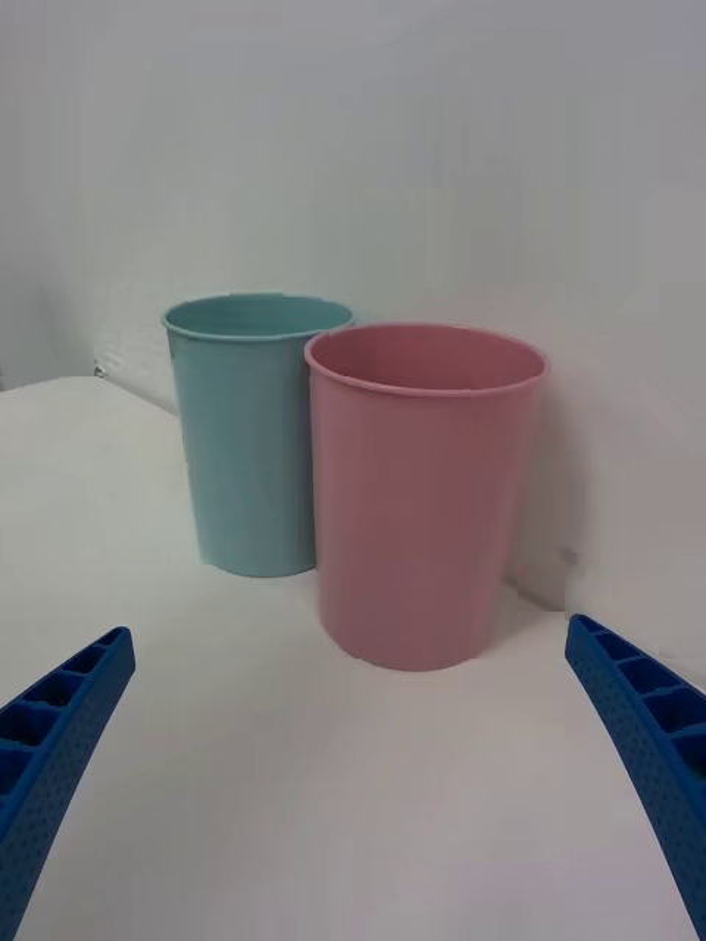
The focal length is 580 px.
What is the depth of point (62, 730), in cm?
10.0
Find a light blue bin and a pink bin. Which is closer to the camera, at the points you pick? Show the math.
Light blue bin: at (241, 380), depth ~ 42.5 cm
Pink bin: at (419, 462), depth ~ 34.2 cm
Comparison: 34.2 < 42.5
Answer: pink bin
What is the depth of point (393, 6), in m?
0.418
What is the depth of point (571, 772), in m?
0.354
